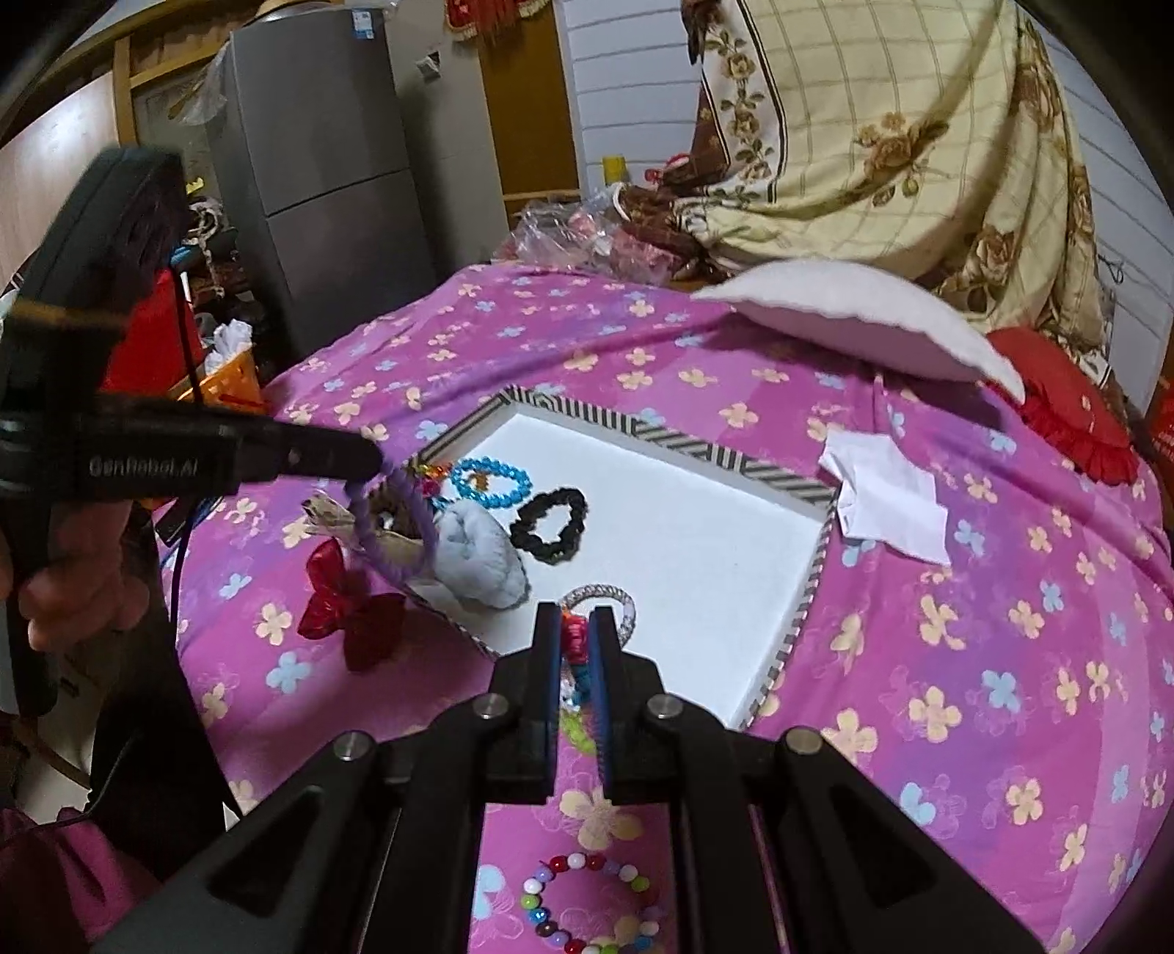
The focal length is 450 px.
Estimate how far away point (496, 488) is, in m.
0.40
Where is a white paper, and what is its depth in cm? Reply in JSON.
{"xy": [886, 494], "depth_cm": 30.3}
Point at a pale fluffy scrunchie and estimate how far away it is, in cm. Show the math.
Position in the image: (478, 564)
Edges: (449, 588), (506, 531)
Size in the image = sqrt((506 - 449)^2 + (588 - 531)^2) = 81 px
Actual size: about 5.3 cm
Distance = focal length * actual size / size in the image = 450 * 5.3 / 81 = 29.4 cm
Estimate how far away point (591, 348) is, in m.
0.55
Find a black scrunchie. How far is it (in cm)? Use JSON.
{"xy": [536, 508], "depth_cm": 35.7}
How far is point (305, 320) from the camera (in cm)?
115.1
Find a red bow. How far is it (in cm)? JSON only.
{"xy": [368, 621], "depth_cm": 28.8}
